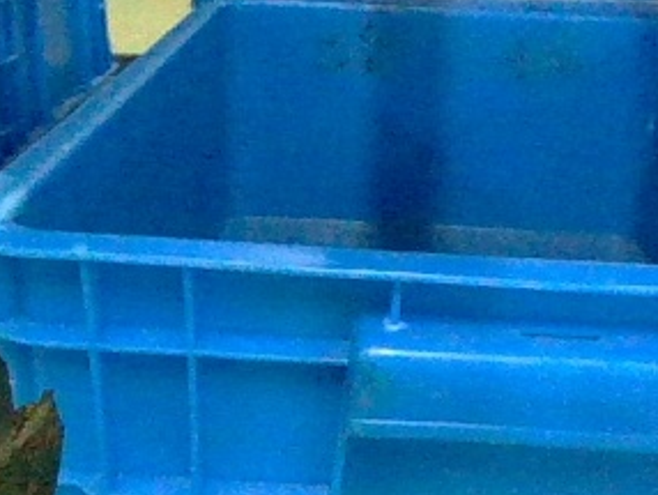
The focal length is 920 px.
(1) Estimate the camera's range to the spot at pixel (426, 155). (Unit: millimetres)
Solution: 648 mm
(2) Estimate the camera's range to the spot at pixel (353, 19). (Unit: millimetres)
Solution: 615 mm
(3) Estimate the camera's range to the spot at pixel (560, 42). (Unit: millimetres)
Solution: 617 mm
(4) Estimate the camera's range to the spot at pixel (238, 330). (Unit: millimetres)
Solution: 242 mm
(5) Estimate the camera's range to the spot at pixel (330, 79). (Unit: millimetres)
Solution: 629 mm
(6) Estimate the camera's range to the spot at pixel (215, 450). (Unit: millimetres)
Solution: 260 mm
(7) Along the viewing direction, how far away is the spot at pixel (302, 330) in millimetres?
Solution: 240 mm
